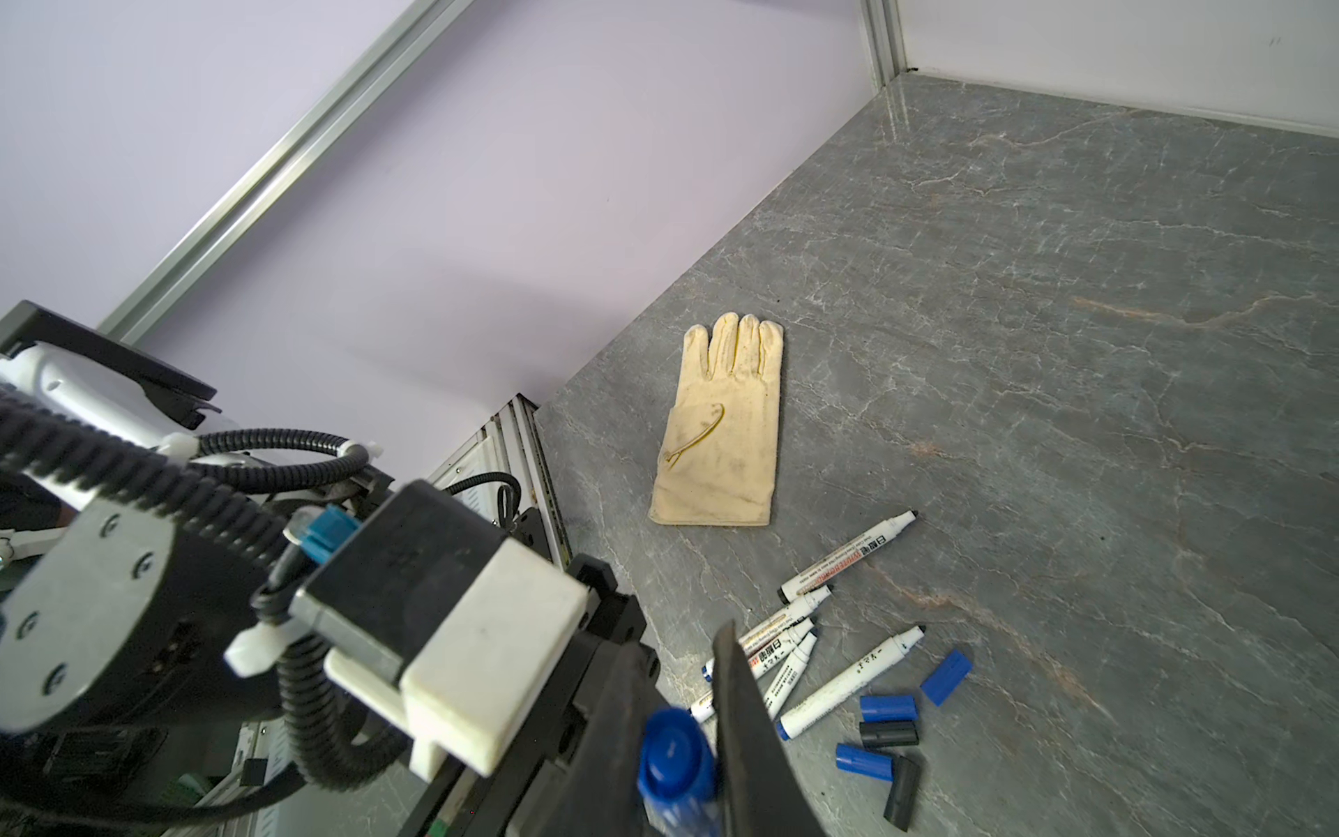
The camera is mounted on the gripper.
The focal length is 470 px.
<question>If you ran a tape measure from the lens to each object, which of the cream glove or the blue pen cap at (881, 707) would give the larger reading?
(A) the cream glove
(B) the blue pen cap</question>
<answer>A</answer>
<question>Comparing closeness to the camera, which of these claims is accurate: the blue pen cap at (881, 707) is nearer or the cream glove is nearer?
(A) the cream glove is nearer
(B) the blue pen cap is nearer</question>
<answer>B</answer>
